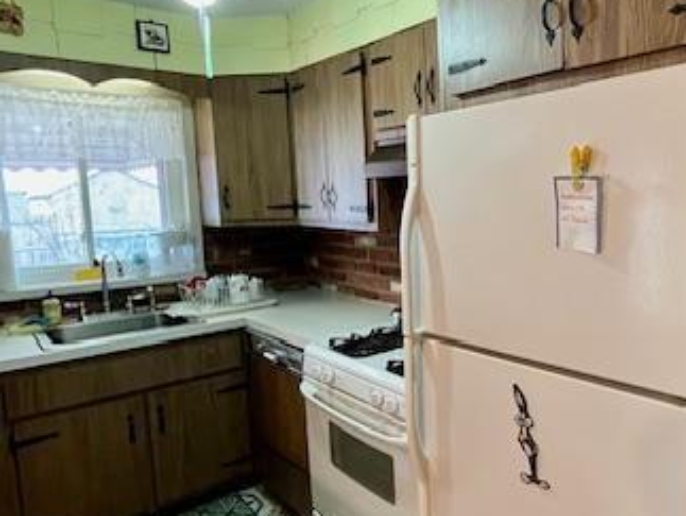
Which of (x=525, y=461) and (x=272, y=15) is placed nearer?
(x=525, y=461)

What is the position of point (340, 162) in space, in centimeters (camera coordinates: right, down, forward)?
(1, -45, 280)

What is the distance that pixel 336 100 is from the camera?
2.80 metres

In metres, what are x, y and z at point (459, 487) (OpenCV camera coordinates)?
(0.30, 0.57, 1.41)

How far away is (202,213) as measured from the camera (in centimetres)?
350

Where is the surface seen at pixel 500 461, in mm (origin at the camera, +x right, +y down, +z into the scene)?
(360, 462, 1274)

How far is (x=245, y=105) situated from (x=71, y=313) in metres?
1.36

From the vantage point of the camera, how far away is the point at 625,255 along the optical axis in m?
0.96

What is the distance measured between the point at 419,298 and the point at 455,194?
0.30 m

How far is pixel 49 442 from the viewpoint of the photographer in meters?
2.61

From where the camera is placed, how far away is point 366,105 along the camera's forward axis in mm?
2585

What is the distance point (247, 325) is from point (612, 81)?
2275 millimetres

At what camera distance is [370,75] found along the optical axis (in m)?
2.54

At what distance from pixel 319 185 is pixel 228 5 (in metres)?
0.99

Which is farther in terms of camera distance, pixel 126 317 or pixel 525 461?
pixel 126 317

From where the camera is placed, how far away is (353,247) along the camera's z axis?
10.9ft

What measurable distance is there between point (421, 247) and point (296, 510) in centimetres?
178

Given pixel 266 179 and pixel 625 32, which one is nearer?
pixel 625 32

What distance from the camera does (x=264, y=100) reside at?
326 centimetres

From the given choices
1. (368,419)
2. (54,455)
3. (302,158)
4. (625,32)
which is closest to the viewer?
(625,32)

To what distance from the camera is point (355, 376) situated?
197 centimetres

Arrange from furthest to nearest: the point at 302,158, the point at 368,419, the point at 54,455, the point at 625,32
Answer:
the point at 302,158 > the point at 54,455 > the point at 368,419 > the point at 625,32

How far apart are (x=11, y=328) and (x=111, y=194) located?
0.79 meters
